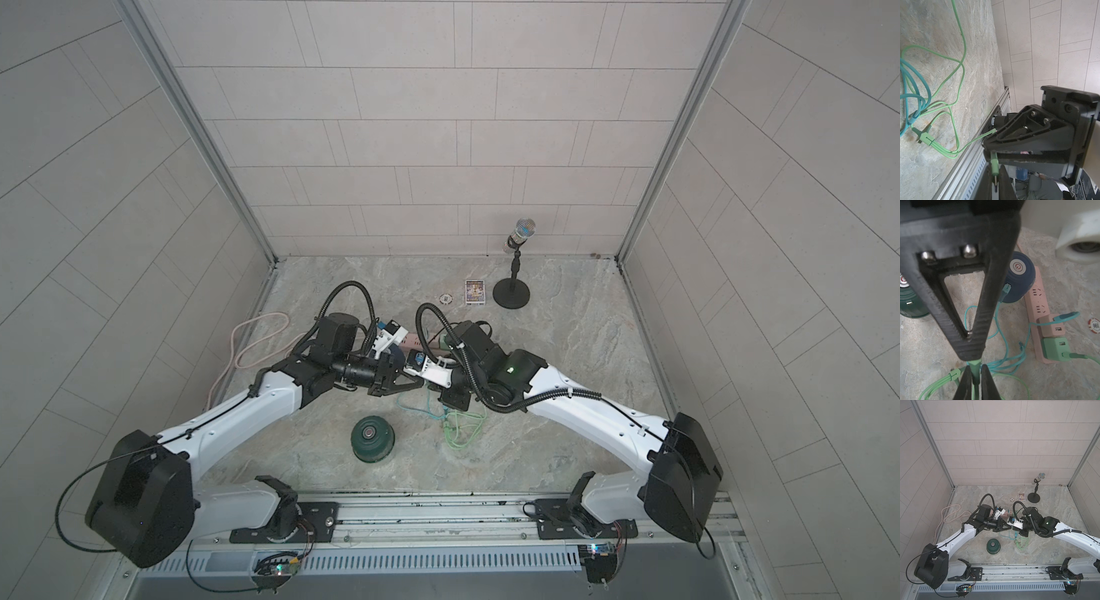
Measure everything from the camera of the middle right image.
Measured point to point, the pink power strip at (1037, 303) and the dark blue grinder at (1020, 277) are 0.123 m apart.
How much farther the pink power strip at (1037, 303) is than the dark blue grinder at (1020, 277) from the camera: 0.100 m.
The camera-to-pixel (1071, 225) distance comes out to 0.089 m.
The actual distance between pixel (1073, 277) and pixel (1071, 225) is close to 0.381 m.
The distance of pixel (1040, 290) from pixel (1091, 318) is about 0.181 m.
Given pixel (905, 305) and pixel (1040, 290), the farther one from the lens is pixel (1040, 290).
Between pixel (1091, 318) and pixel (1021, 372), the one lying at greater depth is pixel (1091, 318).
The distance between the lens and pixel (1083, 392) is 0.307 m.
